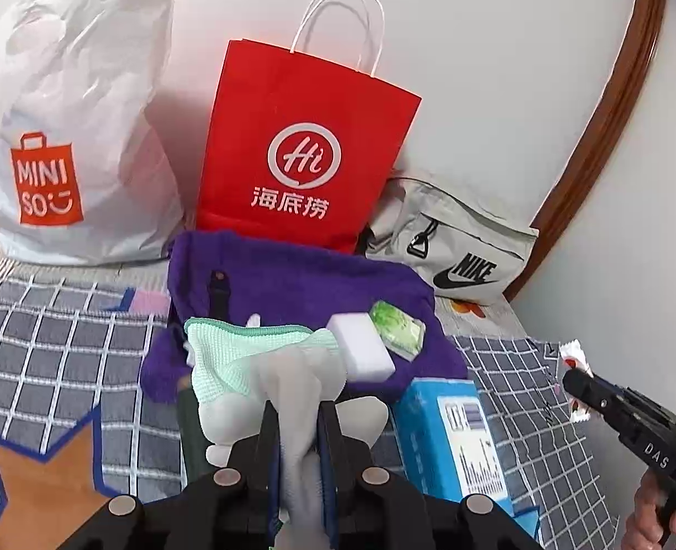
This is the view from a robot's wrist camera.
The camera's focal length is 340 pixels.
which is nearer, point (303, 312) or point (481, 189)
Point (303, 312).
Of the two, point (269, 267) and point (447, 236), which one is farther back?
Farther: point (447, 236)
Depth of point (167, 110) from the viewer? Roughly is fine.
Close to 39 cm.
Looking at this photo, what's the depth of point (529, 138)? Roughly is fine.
That's 57 cm.
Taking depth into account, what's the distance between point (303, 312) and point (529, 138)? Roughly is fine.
The distance is about 57 cm.
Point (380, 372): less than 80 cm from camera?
Yes.
